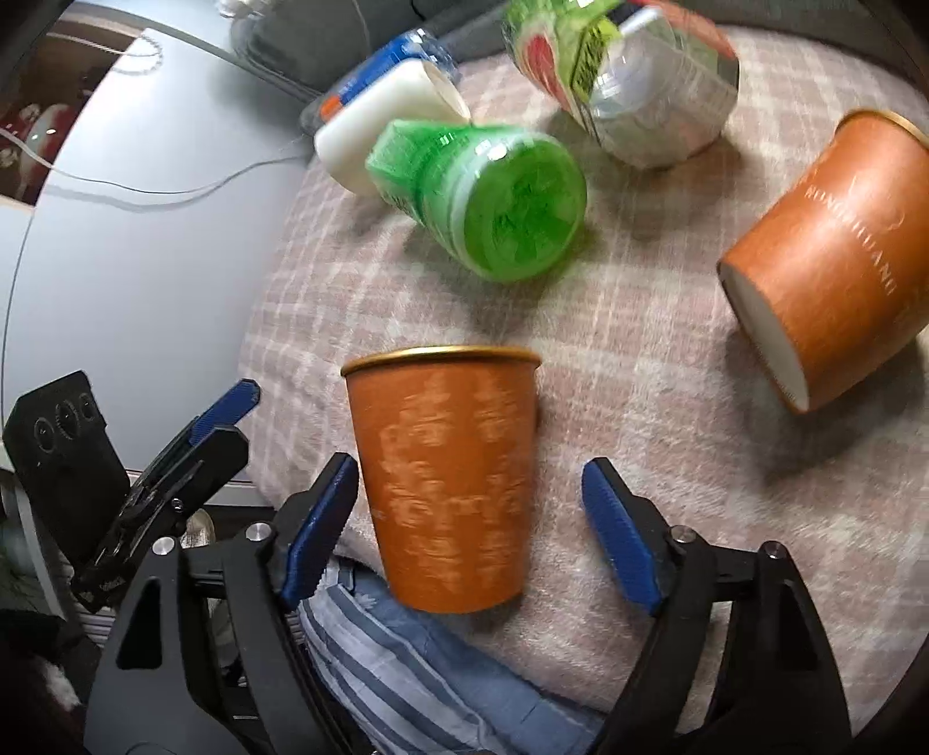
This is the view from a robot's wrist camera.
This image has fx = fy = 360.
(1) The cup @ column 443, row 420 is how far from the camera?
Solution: 9.9 cm
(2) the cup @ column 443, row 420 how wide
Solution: 5.6 cm
